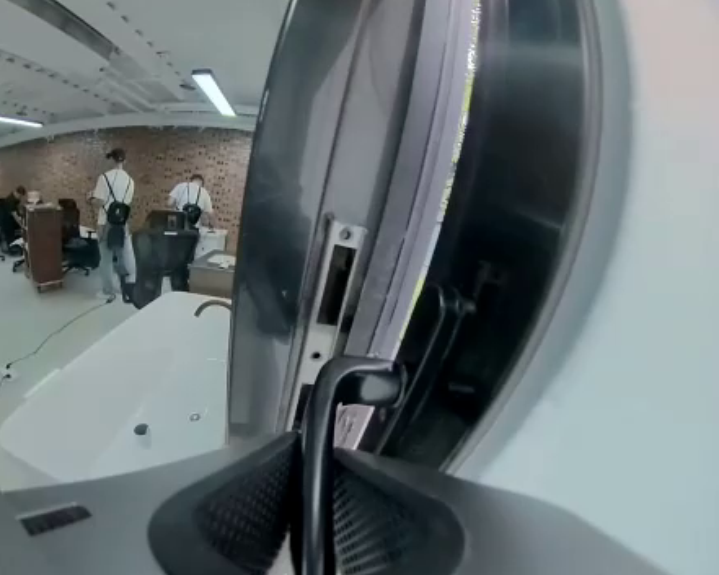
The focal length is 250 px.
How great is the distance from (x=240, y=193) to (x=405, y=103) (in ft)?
15.179

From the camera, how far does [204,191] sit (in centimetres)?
366.6

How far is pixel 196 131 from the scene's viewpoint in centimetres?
336.7

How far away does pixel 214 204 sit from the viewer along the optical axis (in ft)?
12.555

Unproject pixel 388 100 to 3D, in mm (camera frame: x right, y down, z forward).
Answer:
(18, -93, 110)

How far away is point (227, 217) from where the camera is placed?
3955 millimetres

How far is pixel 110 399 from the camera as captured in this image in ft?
2.328

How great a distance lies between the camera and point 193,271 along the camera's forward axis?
5.522ft

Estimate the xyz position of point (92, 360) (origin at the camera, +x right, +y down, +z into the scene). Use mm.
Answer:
(-1207, 313, 673)

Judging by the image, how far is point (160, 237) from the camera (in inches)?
55.35

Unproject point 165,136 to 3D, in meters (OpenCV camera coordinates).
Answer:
(-3.302, -2.889, 3.208)

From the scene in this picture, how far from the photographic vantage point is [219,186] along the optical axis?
3.768 meters

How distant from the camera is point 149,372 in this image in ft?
3.332

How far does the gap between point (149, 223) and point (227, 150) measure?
122.32 inches

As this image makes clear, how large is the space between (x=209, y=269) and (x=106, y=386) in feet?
3.881
